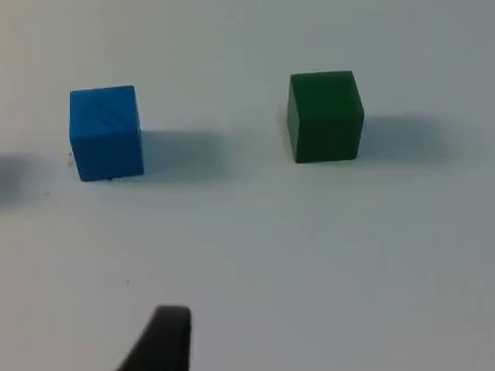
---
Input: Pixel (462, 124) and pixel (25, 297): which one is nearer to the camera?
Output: Pixel (25, 297).
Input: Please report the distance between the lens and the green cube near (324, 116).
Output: 20 inches.
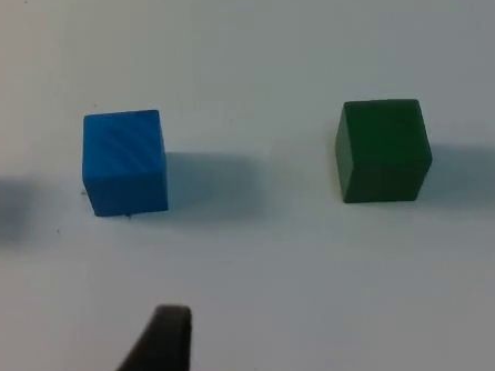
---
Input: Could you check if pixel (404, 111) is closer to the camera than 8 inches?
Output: No.
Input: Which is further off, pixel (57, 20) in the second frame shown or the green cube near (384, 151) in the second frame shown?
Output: Pixel (57, 20) in the second frame shown.
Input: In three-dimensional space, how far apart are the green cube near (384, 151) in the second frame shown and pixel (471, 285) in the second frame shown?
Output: 4 inches.
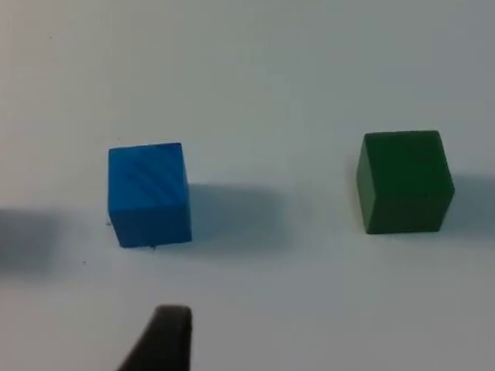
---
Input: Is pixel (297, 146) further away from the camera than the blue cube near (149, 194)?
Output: Yes.
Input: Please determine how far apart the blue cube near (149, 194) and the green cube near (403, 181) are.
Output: 6 inches.
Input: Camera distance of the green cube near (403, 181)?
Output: 17 inches.
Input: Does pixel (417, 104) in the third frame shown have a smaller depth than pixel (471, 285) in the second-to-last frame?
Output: No.
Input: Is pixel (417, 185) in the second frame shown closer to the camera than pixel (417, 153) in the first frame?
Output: Yes.
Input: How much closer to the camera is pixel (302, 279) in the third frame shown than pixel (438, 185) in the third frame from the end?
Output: 3 inches.
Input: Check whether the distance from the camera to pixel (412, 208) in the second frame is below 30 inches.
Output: Yes.
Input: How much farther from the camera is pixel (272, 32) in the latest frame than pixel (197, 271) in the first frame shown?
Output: 4 inches.
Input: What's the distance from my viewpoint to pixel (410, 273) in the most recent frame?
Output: 18 inches.
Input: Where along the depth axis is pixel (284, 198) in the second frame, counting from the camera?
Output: 18 inches.
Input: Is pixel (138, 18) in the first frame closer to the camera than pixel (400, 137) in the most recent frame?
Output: No.
